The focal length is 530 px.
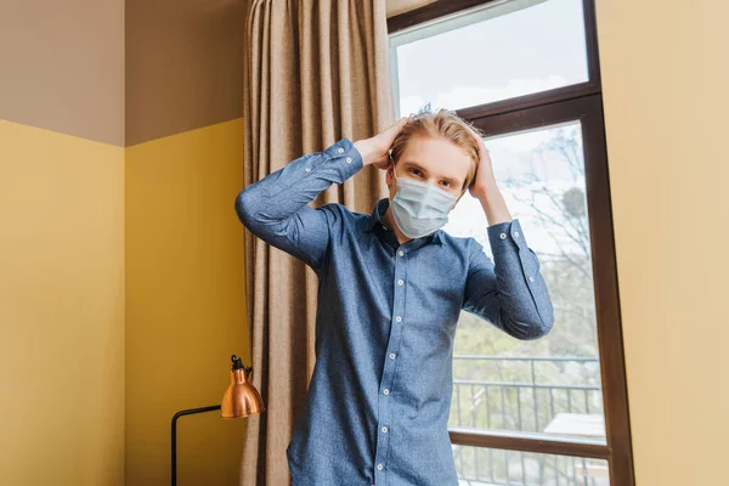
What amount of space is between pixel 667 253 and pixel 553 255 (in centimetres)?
36

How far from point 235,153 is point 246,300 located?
2.10 ft

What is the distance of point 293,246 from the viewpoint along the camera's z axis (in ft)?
3.69

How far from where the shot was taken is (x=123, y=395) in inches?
96.9

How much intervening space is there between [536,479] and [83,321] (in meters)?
1.95

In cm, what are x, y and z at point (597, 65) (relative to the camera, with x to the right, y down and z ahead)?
(71, -54, 160)

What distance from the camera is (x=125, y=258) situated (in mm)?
2545

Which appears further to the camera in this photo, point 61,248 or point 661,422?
point 61,248

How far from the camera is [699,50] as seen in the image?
1.43m

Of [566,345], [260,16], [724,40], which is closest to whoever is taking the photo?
[724,40]

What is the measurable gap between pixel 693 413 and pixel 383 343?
92 cm

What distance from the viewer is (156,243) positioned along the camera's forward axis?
2.45 metres

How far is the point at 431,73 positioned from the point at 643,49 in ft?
2.38

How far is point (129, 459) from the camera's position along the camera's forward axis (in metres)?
2.41

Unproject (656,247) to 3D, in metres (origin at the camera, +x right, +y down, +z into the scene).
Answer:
(0.80, 0.01, 1.44)

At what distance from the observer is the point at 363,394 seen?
1023 mm

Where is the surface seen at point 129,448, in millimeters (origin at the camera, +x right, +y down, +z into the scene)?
(-1081, 947, 2418)

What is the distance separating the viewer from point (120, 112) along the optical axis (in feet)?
8.53

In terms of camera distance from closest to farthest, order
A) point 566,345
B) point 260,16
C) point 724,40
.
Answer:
point 724,40 < point 566,345 < point 260,16

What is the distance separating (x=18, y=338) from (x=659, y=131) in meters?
2.38

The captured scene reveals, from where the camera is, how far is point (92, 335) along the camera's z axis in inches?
92.7

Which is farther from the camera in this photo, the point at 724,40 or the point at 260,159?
the point at 260,159
